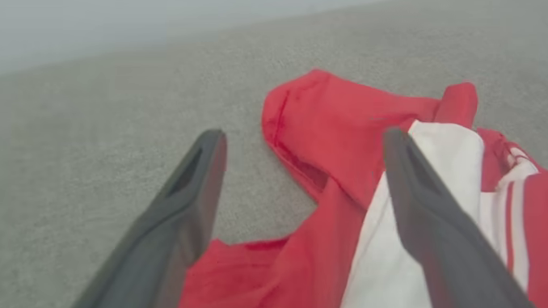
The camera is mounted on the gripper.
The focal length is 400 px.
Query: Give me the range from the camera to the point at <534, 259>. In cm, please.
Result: 19.7
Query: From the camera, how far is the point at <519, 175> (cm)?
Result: 22.9
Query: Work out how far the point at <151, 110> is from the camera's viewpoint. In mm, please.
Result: 316
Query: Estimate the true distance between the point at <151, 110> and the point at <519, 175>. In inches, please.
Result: 10.4
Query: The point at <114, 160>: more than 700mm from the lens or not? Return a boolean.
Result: false
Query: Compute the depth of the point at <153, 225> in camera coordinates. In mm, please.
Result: 79
